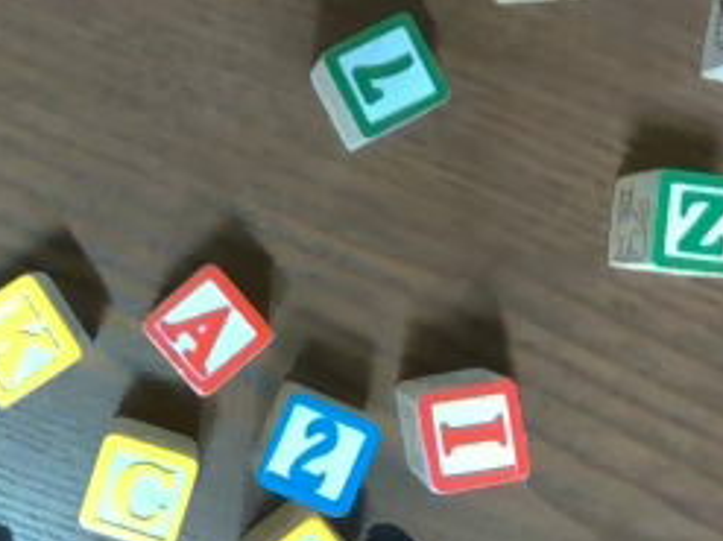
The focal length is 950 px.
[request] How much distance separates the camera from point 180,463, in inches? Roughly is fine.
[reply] 11 inches
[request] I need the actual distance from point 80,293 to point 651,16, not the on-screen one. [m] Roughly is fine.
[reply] 0.21 metres
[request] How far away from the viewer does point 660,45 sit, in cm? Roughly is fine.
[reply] 34 centimetres
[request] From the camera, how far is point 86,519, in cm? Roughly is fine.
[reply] 28 centimetres
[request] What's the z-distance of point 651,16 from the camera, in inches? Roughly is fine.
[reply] 13 inches
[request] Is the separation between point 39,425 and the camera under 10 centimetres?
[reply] No
